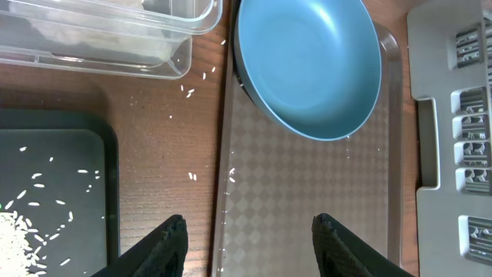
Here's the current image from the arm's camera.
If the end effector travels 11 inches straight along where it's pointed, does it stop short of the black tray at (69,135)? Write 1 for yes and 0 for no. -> 0
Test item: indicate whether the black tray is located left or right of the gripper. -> Left
